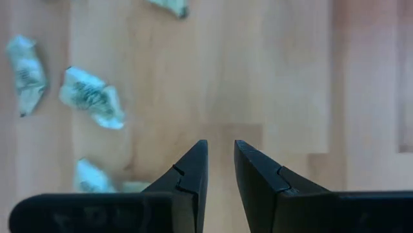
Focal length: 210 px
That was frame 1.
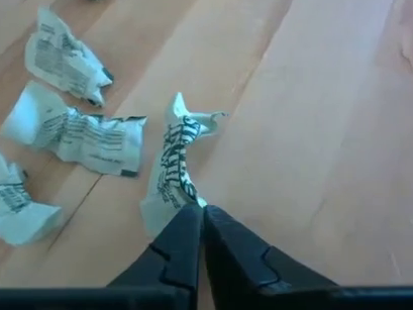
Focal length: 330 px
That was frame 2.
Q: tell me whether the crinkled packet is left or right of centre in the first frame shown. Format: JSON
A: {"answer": "left"}
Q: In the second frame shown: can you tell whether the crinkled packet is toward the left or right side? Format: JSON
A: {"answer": "left"}
